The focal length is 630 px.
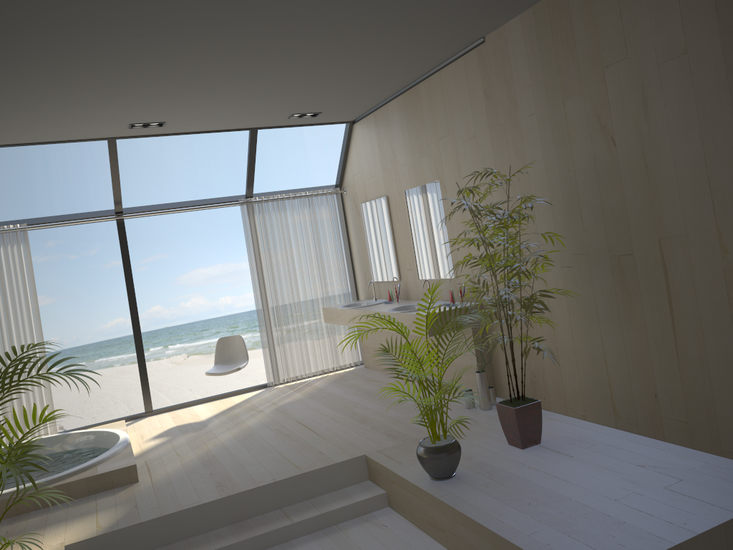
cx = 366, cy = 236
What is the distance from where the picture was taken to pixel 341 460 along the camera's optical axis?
420 centimetres

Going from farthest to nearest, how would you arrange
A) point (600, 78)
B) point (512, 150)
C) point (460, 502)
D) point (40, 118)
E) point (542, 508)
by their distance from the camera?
point (40, 118) > point (512, 150) > point (600, 78) > point (460, 502) > point (542, 508)

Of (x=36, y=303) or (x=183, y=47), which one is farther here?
(x=36, y=303)

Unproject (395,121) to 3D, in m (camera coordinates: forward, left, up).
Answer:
(6.08, -0.28, 1.11)

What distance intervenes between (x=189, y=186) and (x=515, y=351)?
44.3ft

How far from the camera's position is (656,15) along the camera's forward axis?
3.31m

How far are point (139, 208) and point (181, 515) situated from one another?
3727 millimetres

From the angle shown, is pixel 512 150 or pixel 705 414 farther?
pixel 512 150

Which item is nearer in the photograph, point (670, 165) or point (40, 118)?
point (670, 165)

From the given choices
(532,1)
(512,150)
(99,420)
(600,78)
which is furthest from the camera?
(99,420)

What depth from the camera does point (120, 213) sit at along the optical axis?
653 cm

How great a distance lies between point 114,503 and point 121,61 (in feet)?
9.20

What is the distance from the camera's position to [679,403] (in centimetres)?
351

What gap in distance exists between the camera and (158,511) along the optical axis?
3.79m

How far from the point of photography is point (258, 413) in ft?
19.3

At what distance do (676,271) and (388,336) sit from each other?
359 centimetres

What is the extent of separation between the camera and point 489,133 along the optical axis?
4.75 meters

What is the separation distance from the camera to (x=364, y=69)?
16.4 ft

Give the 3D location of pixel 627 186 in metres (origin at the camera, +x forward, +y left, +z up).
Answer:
(3.63, -1.50, 0.29)

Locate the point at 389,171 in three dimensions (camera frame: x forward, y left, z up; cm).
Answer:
(635, -23, 66)

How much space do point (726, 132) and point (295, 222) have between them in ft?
15.9

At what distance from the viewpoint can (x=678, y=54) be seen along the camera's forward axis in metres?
3.22

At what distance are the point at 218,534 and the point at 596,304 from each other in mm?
2686
